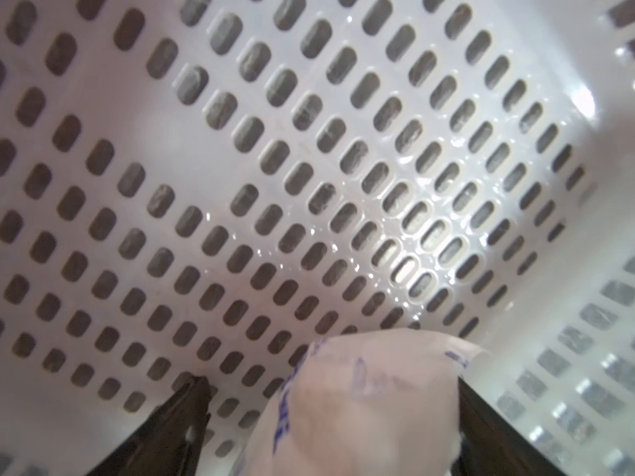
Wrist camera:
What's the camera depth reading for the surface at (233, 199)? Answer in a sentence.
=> It's roughly 8.2 centimetres from the lens.
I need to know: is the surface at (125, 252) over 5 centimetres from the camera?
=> yes
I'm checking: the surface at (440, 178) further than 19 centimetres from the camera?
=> no
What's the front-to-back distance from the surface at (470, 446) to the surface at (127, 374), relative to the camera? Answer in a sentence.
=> It's 2.2 centimetres deeper.
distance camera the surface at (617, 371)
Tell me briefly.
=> Around 8.0 centimetres.
